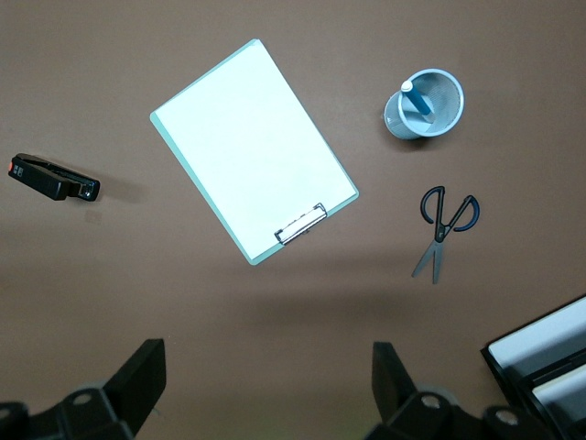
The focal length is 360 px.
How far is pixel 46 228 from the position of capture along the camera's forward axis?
2.039ft

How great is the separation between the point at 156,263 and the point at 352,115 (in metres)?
0.421

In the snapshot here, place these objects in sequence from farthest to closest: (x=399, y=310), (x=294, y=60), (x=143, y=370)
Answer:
(x=399, y=310)
(x=294, y=60)
(x=143, y=370)

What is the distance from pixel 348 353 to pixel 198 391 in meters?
0.283

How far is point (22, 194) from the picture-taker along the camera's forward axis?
616 millimetres

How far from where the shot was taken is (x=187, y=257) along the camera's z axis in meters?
0.617

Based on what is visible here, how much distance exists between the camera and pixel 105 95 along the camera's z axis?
59.2cm

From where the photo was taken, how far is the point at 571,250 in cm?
58.6

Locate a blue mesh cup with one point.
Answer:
(454,92)

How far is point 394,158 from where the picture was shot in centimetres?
58.3

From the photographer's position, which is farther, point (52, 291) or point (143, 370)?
point (52, 291)

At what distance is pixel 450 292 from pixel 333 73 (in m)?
0.416

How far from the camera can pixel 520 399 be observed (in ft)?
1.731

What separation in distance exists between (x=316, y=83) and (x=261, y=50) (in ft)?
0.341

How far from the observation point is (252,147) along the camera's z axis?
59.0cm

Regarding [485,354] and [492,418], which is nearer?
[492,418]

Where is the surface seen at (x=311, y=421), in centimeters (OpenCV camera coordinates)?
(3.0, 36.2, 63.9)

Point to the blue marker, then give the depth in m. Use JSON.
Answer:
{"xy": [417, 99], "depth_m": 0.503}

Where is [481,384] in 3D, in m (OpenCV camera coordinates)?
(0.327, 0.287, 0.617)
